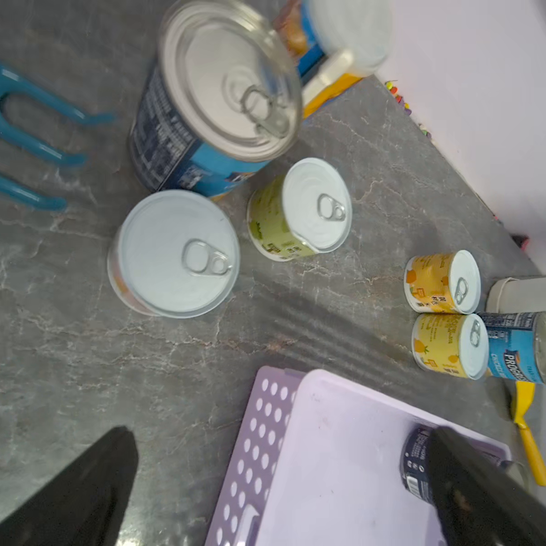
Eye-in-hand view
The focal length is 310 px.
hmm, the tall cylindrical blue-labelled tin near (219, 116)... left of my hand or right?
Left for the tall cylindrical blue-labelled tin near (219, 116).
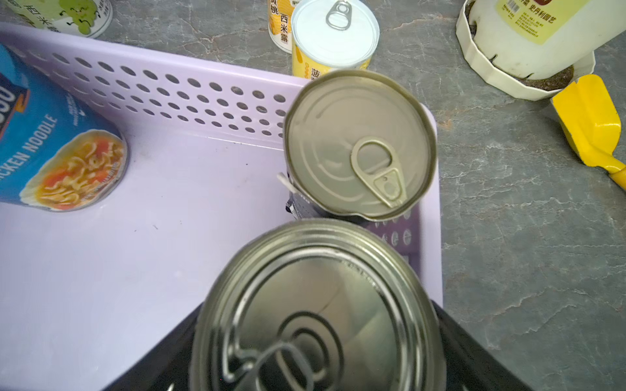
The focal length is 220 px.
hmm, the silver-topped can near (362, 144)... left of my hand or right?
Right for the silver-topped can near (362, 144).
